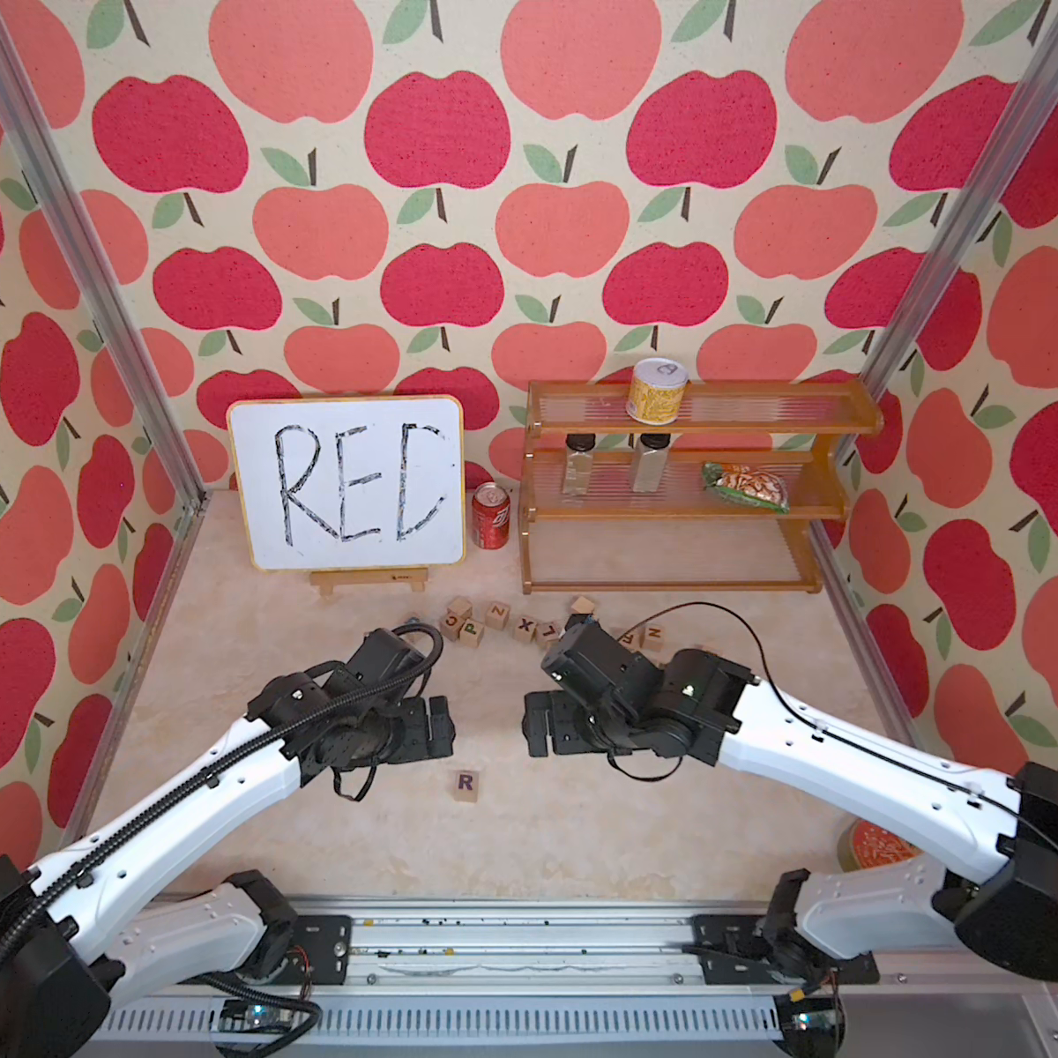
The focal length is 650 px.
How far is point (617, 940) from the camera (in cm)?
77.5
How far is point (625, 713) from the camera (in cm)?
57.2
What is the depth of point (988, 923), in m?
0.43
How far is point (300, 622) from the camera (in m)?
1.05
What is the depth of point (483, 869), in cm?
81.1
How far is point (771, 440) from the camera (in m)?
1.18
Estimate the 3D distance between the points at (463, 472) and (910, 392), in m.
0.70
